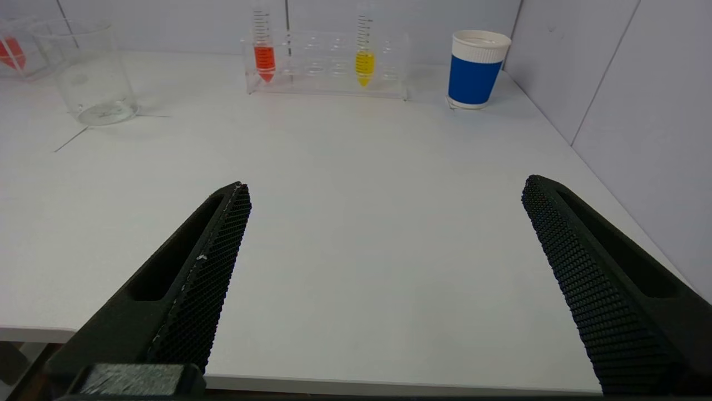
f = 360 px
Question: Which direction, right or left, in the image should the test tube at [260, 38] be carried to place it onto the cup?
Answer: right

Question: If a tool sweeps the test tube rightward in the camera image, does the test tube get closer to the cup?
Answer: yes

